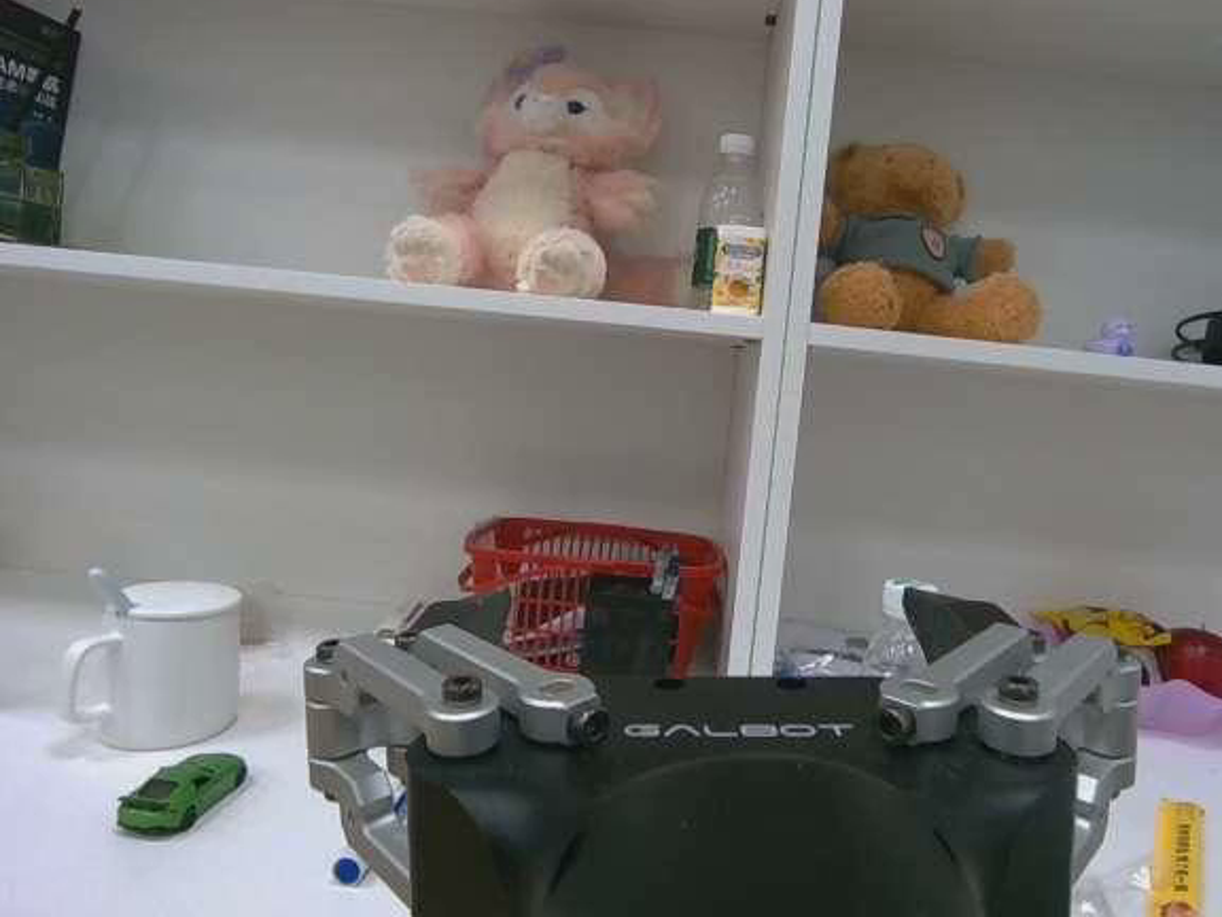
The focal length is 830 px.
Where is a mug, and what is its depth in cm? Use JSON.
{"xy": [164, 663], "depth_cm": 55.5}
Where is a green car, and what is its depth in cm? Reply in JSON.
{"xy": [181, 790], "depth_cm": 47.9}
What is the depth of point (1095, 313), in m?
0.931
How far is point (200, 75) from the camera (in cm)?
90.4
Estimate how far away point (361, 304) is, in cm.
75.6
